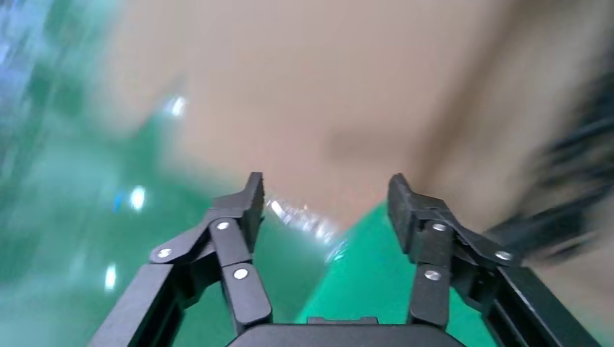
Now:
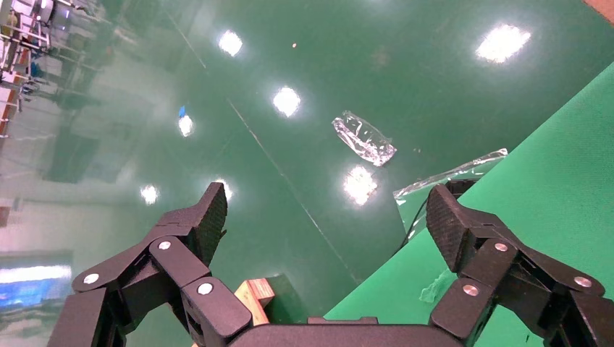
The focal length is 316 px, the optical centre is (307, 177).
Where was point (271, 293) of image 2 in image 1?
out of view
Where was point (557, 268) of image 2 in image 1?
on the gripper
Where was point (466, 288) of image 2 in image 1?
on the gripper
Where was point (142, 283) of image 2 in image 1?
on the gripper
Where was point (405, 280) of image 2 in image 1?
out of view
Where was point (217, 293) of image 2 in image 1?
on the gripper
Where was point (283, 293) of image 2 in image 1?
out of view
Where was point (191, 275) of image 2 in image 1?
on the gripper
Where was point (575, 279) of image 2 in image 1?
on the gripper
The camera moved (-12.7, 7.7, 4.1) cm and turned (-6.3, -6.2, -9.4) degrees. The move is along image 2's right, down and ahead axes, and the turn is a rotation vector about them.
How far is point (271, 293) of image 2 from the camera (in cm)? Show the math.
Same point in image 1: out of view, so can't triangulate
Depth ≈ 43.0 cm
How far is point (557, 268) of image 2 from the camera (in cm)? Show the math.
Same point in image 1: it moves with the camera, so can't triangulate
Depth ≈ 9.7 cm
